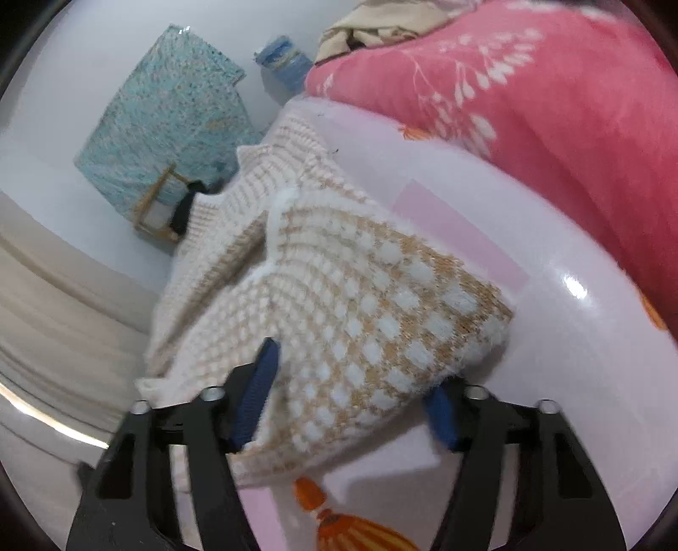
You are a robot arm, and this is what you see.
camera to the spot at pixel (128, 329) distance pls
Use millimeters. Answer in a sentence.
The depth of the spot at pixel (128, 329) is 1149mm.
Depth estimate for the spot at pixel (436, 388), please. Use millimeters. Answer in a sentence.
The estimated depth of the spot at pixel (436, 388) from the camera is 85mm.
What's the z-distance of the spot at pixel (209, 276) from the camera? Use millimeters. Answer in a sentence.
The range from the camera to the spot at pixel (209, 276) is 249mm.
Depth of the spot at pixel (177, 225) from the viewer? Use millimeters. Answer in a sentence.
Measured from the camera, the spot at pixel (177, 225) is 1119mm away.
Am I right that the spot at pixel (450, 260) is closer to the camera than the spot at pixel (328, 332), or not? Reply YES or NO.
YES.
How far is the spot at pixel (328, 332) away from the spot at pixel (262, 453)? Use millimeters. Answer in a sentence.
Measured point to point, the spot at pixel (328, 332) and the spot at pixel (262, 453) are 85mm apart.
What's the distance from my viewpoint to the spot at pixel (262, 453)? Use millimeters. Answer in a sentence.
The image puts the spot at pixel (262, 453) at a depth of 121mm.
